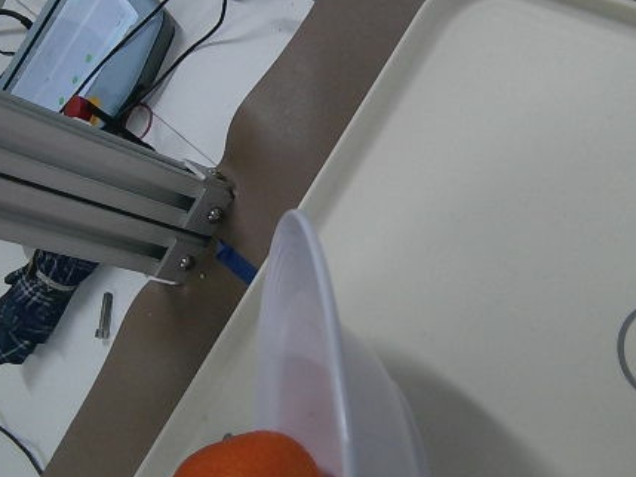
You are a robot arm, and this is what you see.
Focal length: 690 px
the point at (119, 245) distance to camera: 36.0 cm
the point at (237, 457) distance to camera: 19.0 cm
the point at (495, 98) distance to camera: 30.4 cm
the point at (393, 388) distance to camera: 20.9 cm
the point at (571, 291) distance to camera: 26.6 cm
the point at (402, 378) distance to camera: 30.1 cm
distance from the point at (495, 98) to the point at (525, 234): 6.5 cm
